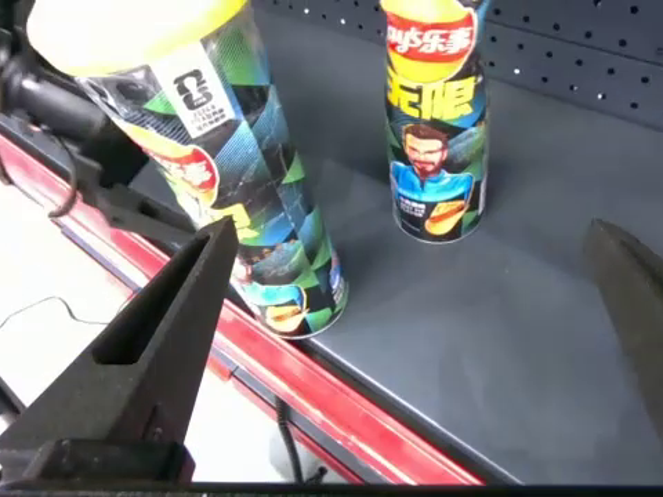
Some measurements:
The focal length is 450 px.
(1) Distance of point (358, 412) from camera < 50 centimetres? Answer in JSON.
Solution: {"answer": true}
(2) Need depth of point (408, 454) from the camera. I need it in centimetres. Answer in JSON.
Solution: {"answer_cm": 23.7}
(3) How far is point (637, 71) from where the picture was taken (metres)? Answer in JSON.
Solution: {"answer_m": 0.304}
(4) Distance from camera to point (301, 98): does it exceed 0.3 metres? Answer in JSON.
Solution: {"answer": true}
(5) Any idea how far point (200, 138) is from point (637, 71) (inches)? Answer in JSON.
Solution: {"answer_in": 12.5}
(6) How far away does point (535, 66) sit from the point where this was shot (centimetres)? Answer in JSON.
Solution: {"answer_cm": 35.5}
